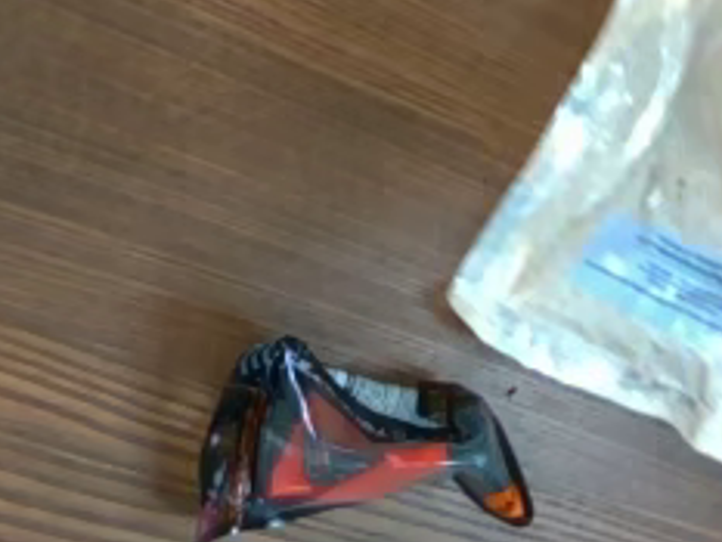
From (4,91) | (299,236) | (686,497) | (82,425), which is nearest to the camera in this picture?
(4,91)

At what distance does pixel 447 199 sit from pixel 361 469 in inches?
4.22

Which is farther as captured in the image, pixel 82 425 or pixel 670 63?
pixel 670 63

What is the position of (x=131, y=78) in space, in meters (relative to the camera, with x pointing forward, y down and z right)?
(0.331, -0.065, -0.078)

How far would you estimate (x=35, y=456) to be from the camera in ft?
1.104

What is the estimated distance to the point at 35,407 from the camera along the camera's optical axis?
33.4cm

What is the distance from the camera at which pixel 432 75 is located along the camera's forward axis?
38.1 cm

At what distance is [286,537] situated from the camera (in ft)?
1.257

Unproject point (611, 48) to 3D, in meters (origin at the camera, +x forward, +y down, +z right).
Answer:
(0.395, -0.088, 0.098)

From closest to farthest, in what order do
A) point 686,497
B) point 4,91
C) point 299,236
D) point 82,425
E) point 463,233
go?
point 4,91
point 82,425
point 299,236
point 463,233
point 686,497

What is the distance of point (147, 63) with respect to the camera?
332 millimetres

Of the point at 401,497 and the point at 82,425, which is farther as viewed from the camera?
the point at 401,497

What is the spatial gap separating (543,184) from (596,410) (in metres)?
0.105

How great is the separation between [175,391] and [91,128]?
9.6 centimetres

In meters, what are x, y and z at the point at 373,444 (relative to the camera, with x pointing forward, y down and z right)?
(0.358, 0.059, 0.004)

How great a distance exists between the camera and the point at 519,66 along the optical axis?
0.398m

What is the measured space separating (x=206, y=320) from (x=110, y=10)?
4.41 inches

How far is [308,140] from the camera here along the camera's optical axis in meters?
0.363

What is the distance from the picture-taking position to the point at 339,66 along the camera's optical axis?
363mm

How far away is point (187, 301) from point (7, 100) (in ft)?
0.302

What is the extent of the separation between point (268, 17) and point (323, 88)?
3.3 cm

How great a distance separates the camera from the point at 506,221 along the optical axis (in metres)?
0.397

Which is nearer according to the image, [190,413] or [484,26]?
[190,413]
